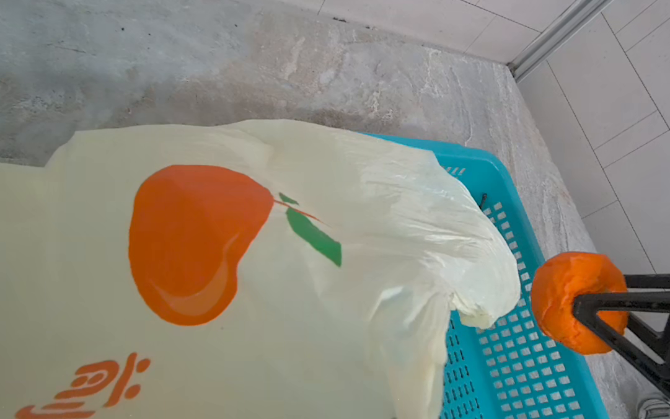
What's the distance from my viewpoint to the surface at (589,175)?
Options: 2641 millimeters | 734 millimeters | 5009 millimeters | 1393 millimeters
734 millimeters
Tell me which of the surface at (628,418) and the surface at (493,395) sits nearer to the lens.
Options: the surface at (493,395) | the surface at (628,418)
the surface at (493,395)
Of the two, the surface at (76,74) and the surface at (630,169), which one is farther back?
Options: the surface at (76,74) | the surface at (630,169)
the surface at (630,169)
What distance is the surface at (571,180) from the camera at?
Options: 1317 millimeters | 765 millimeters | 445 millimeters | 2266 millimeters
765 millimeters
